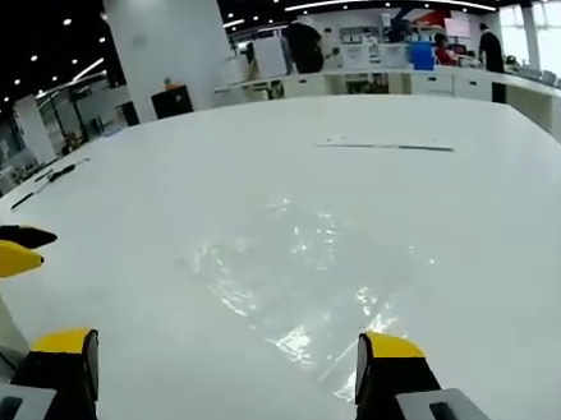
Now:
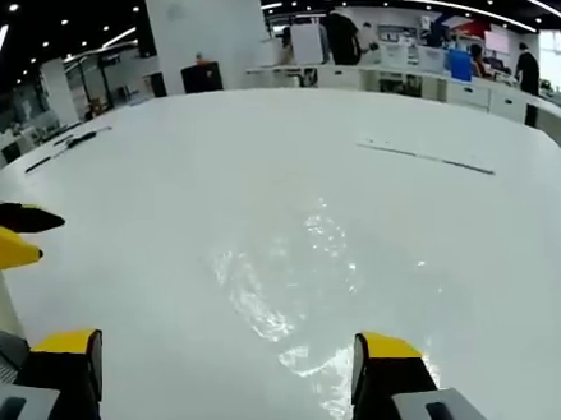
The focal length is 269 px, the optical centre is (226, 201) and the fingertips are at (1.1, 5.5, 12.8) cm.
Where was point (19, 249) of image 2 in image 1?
[24, 257]
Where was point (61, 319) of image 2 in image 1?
[63, 329]
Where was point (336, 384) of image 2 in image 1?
[327, 368]
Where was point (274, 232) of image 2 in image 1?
[249, 232]
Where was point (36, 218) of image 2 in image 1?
[32, 237]
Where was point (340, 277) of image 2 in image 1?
[313, 265]
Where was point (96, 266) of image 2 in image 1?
[89, 278]
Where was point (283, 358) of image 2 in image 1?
[271, 343]
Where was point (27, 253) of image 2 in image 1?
[31, 260]
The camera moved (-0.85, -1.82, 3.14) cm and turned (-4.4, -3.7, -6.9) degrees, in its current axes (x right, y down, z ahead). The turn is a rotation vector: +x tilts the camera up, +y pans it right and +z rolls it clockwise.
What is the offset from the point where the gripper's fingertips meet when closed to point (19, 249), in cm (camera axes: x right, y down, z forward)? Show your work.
Match in image 1: (24, 257)
Lens distortion: too large to triangulate
Depth by eye ≈ 13.8 cm
Right of the camera ≈ -13.7 cm
Down from the camera ≈ 3.2 cm
Offset = (right, down, depth) - fingertips = (-13.7, 3.2, 13.8) - (1.1, 5.5, 12.8) = (-14.8, -2.3, 1.0) cm
Is that point where the fingertips would close? no
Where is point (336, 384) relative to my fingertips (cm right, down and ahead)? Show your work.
Match in image 1: (327, 368)
Lens distortion: too large to triangulate
Depth by eye ≈ 13.9 cm
Right of the camera ≈ 7.4 cm
Down from the camera ≈ 12.4 cm
Offset = (right, down, depth) - fingertips = (7.4, 12.4, 13.9) - (1.1, 5.5, 12.8) = (6.3, 6.9, 1.1) cm
Is that point where the fingertips would close? no
